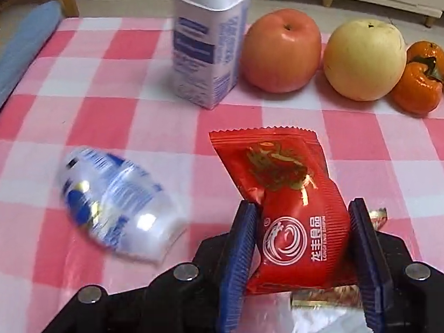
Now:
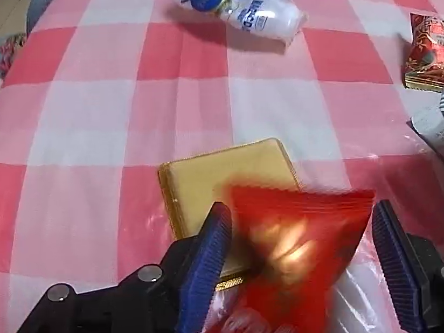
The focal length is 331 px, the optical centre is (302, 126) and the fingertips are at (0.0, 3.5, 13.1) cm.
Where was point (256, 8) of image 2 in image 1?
[122, 228]
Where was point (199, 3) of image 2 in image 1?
[75, 208]
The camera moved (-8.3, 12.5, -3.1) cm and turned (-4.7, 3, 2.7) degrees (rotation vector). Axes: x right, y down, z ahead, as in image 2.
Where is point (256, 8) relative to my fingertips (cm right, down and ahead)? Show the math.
Same point in image 1: (122, 228)
Lens distortion: too large to triangulate
Estimated depth ≈ 19.6 cm
Right of the camera ≈ -2.8 cm
Down from the camera ≈ -7.3 cm
From the fingertips = (right, down, depth) - fingertips = (-2.8, -7.3, 19.6) - (0.0, 3.5, 13.1) = (-2.8, -10.8, 6.5) cm
Between the fingers? no
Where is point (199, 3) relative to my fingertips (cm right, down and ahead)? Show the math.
Same point in image 1: (75, 208)
Lens distortion: too large to triangulate
Estimated depth ≈ 19.3 cm
Right of the camera ≈ -6.5 cm
Down from the camera ≈ -7.8 cm
From the fingertips = (right, down, depth) - fingertips = (-6.5, -7.8, 19.3) - (0.0, 3.5, 13.1) = (-6.5, -11.3, 6.2) cm
Between the fingers? no
